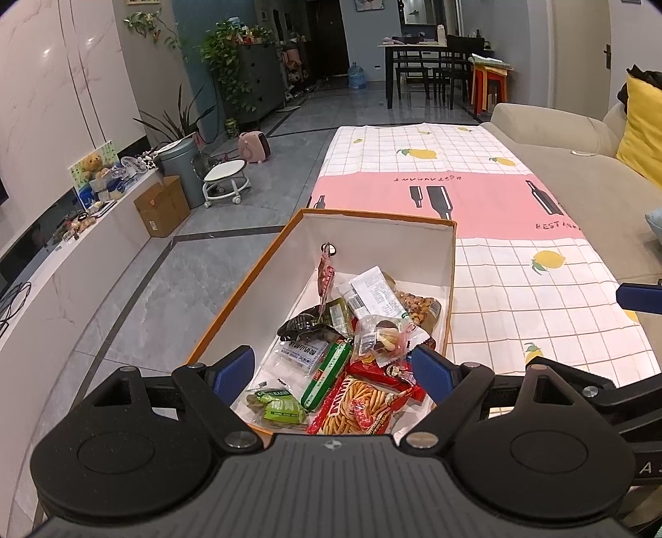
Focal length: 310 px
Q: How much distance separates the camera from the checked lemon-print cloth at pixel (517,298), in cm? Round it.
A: 39 cm
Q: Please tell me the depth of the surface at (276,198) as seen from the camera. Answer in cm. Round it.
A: 159 cm
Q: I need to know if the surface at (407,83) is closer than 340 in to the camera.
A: yes
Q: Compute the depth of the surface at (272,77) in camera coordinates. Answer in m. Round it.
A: 3.13 m
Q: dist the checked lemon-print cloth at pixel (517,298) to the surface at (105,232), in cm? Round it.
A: 159 cm
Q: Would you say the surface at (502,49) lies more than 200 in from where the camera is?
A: no
